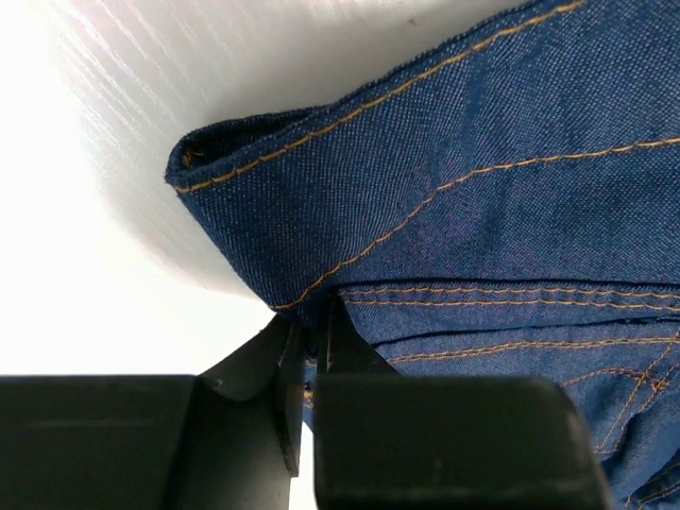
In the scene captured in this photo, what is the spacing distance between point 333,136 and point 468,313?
0.078 metres

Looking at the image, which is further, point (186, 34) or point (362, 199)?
point (362, 199)

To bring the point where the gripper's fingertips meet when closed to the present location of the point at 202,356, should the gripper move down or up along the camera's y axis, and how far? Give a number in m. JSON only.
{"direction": "down", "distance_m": 0.025}

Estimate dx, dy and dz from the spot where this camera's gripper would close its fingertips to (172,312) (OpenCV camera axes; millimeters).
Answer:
(-54, 3, 5)

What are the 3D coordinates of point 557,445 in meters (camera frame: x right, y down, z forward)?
(0.017, 0.014, 0.031)

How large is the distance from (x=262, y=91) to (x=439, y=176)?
4.6cm

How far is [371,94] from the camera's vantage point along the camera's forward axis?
3.36 inches

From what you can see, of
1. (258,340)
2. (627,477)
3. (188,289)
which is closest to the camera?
(258,340)

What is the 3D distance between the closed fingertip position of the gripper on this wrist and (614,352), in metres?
0.114

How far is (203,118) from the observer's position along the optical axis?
95mm

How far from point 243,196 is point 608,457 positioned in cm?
23.3

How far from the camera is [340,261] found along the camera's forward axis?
0.118m

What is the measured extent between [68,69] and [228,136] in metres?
0.035

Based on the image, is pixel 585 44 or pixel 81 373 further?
pixel 81 373

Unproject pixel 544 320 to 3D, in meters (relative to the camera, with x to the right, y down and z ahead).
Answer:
(0.073, 0.021, 0.142)

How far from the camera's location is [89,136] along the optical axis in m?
0.098

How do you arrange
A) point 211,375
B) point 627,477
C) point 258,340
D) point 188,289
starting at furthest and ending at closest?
point 627,477 → point 188,289 → point 258,340 → point 211,375

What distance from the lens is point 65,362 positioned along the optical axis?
186 millimetres

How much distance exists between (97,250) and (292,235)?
0.067 m

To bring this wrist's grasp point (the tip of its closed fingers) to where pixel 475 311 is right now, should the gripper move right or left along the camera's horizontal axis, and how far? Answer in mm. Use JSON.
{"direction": "right", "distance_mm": 52}

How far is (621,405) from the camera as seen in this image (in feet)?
0.598

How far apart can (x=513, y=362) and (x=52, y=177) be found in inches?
6.45

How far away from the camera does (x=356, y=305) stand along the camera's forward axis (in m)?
0.132

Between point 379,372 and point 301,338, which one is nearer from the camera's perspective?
point 379,372

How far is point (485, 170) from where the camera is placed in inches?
4.06

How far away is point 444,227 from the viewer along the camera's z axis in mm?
116

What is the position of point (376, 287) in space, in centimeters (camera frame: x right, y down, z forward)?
(1.4, 0.9, 12.9)
